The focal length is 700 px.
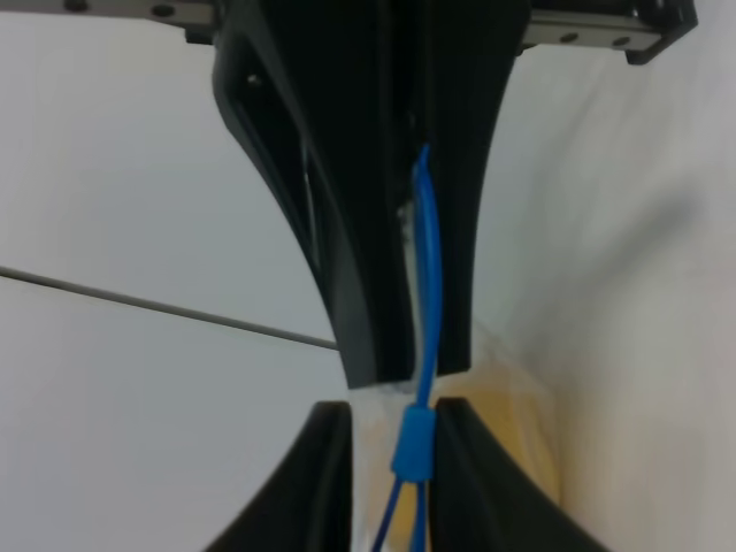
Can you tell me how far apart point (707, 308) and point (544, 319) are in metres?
0.08

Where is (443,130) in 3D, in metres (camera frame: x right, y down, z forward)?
(0.011, -0.023, 0.107)

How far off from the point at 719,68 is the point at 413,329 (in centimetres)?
23.4

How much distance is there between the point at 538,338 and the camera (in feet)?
1.10

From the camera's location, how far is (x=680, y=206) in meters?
0.28

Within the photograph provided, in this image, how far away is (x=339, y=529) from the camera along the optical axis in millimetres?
95

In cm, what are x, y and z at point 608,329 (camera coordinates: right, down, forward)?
(10.0, 2.1, 29.9)

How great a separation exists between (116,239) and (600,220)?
0.28 meters

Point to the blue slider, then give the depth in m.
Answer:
[414,442], 0.109 m

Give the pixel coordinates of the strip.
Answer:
(428, 263)

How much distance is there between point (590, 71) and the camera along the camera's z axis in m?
0.34

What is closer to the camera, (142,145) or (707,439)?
(707,439)

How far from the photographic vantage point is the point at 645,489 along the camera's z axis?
0.27m

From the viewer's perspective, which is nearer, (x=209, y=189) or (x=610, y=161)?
(x=610, y=161)

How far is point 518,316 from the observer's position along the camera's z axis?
1.150ft

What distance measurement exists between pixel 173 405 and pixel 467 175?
13.21 inches

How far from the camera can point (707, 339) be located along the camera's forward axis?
26.0 cm

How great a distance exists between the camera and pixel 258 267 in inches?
17.42

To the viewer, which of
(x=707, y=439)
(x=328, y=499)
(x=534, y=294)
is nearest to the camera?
(x=328, y=499)
